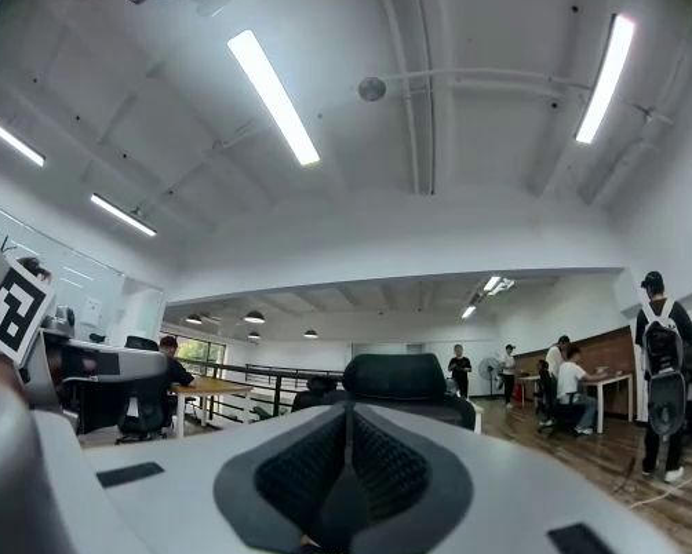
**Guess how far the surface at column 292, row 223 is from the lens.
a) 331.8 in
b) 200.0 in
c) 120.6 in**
c)

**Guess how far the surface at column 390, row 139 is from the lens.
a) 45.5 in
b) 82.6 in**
b)

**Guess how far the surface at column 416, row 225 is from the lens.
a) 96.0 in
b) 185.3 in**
a)

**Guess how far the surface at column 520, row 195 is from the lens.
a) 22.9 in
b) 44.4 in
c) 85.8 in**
c)

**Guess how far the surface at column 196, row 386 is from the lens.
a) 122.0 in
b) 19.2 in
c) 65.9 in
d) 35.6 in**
c)

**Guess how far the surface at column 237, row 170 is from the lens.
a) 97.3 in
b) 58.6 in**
a)

